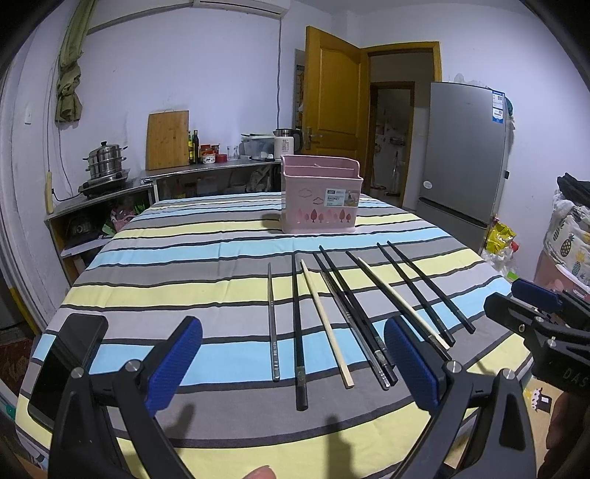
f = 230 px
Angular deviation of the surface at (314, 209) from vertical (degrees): 1°
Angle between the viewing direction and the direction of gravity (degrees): 64°
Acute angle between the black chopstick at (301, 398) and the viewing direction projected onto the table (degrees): 3°
